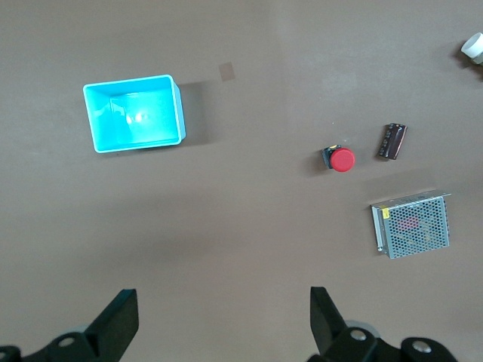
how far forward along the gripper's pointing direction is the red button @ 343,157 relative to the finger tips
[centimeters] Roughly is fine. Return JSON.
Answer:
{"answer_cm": 31}
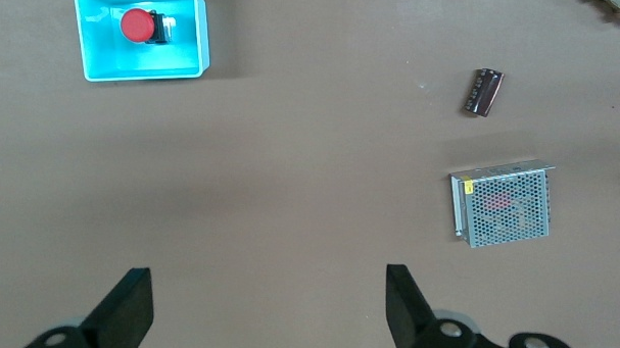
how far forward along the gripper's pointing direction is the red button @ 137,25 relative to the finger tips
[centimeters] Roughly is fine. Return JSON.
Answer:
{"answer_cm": 30}
